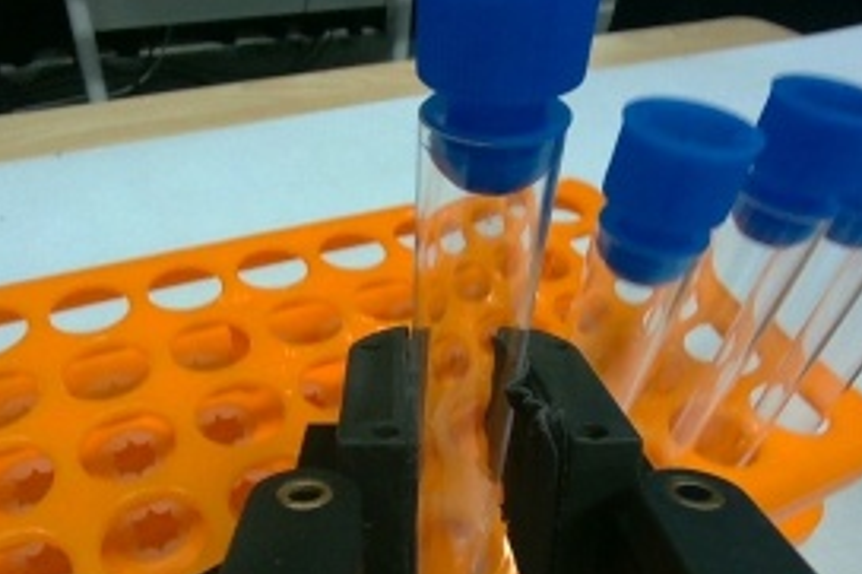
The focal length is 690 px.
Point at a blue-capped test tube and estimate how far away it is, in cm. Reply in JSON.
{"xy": [686, 150], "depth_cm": 7.6}
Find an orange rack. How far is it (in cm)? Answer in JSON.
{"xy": [4, 439], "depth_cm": 13.4}
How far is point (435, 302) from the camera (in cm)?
7.4
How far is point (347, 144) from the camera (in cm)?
33.7
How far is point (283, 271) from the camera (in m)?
0.19
